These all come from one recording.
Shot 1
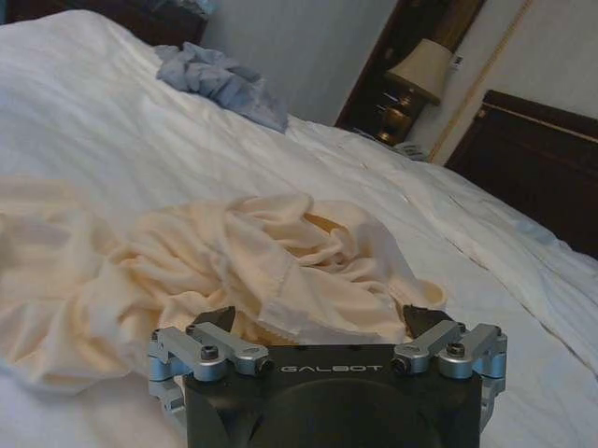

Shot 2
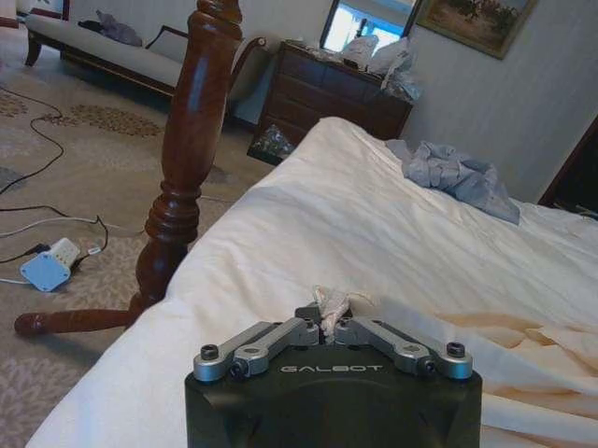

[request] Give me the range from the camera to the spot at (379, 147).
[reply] 1.45 meters.
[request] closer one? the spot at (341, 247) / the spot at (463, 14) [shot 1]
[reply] The spot at (341, 247).
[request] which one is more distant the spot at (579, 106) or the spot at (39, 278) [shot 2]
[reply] The spot at (579, 106).
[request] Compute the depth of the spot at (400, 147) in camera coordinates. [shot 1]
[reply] 2.45 meters.
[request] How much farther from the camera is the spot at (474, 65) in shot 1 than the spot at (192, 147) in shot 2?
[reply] 1.80 meters.
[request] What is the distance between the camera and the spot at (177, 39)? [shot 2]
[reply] 3.36 meters.
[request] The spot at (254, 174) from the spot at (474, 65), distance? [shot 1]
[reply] 2.40 meters.
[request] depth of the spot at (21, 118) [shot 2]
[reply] 2.05 meters.
